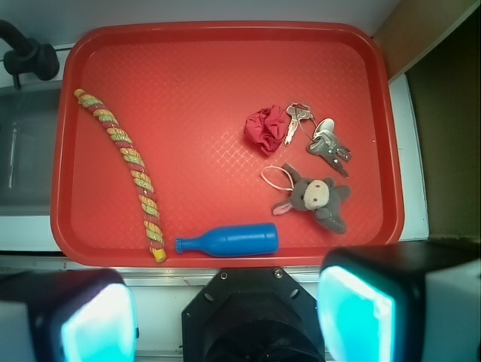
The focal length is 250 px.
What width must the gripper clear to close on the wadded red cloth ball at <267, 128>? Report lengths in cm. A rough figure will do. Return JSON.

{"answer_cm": 4}

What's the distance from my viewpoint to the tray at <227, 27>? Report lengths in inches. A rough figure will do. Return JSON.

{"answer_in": 12}

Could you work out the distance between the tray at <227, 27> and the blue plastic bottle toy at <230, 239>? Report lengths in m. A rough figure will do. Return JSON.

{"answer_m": 0.26}

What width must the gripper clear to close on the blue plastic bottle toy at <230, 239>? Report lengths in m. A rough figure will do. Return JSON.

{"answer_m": 0.03}

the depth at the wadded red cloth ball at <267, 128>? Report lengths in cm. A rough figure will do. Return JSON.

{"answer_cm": 25}

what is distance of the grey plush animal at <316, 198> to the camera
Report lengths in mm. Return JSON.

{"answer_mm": 266}

